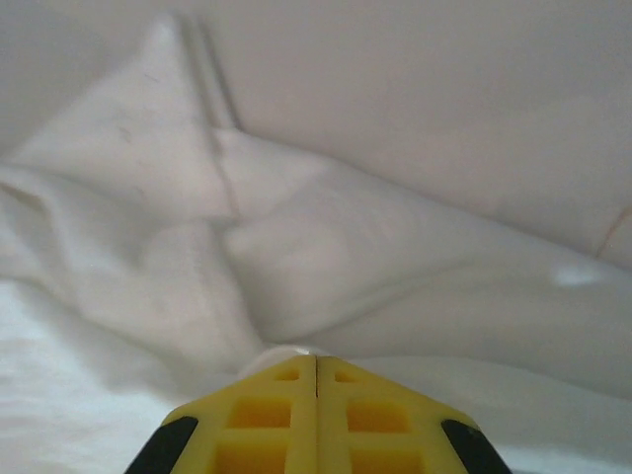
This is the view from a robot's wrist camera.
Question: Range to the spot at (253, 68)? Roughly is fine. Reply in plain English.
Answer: The spot at (253, 68) sits 17 cm from the camera.

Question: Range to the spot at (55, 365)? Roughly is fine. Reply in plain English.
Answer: The spot at (55, 365) sits 18 cm from the camera.

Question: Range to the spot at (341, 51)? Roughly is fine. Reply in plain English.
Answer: The spot at (341, 51) sits 15 cm from the camera.

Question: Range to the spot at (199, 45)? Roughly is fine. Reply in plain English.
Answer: The spot at (199, 45) sits 18 cm from the camera.

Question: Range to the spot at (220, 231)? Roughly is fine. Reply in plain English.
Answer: The spot at (220, 231) sits 16 cm from the camera.

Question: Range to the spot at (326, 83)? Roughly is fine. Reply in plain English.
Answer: The spot at (326, 83) sits 15 cm from the camera.

